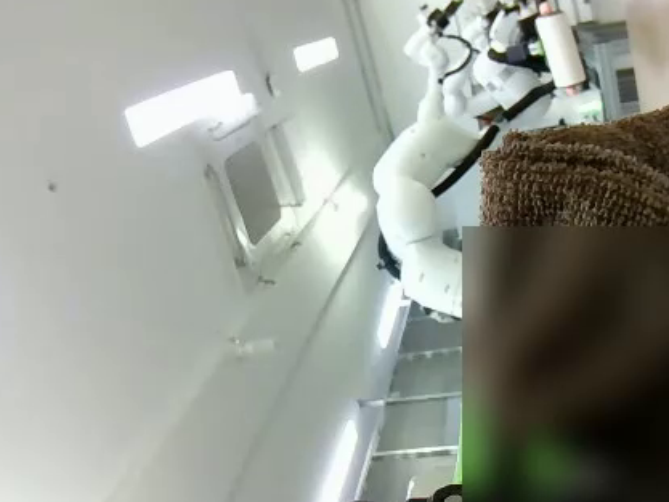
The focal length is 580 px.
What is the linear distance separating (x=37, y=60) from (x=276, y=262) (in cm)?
186.4

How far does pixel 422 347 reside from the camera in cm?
514.8

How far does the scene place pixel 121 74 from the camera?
2.412 metres

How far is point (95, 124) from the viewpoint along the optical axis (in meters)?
2.227

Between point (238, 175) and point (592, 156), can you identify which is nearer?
point (592, 156)

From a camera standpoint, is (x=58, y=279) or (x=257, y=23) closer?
(x=58, y=279)

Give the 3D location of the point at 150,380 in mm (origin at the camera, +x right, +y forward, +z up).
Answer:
(-756, 2263, -520)

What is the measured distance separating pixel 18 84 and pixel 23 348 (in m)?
0.928

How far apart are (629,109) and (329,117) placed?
116.47 inches

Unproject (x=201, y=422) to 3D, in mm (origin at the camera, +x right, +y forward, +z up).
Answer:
(-607, 2511, -763)

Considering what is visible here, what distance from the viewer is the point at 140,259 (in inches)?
93.05

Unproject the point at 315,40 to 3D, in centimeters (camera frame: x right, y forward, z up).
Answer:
(-18.4, 468.7, 175.3)

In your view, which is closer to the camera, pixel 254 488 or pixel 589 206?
pixel 589 206

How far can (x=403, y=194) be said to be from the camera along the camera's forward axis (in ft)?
3.446

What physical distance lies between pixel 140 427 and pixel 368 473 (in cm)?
208.6

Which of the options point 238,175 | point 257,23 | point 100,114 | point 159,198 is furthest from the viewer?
point 257,23

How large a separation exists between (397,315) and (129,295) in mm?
3284

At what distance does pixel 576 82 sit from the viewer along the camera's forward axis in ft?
2.397

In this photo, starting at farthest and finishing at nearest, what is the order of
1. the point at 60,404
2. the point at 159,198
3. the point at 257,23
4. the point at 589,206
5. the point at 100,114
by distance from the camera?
the point at 257,23
the point at 159,198
the point at 100,114
the point at 60,404
the point at 589,206

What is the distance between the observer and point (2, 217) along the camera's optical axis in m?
1.729

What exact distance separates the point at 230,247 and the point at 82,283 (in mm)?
1062

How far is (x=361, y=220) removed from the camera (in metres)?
4.946

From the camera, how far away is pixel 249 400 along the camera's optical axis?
9.470ft
